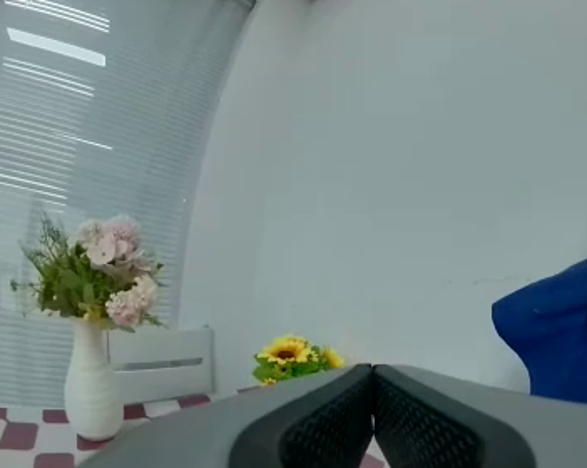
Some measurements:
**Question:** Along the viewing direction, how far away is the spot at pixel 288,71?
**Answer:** around 1155 mm

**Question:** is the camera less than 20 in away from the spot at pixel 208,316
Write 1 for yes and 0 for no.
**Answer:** 0

